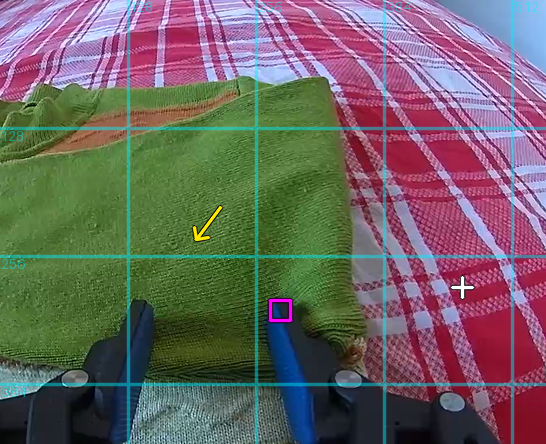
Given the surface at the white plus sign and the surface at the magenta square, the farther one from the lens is the surface at the white plus sign.
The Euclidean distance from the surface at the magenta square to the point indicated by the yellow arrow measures 0.048 m.
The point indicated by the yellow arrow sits 0.136 m from the camera.
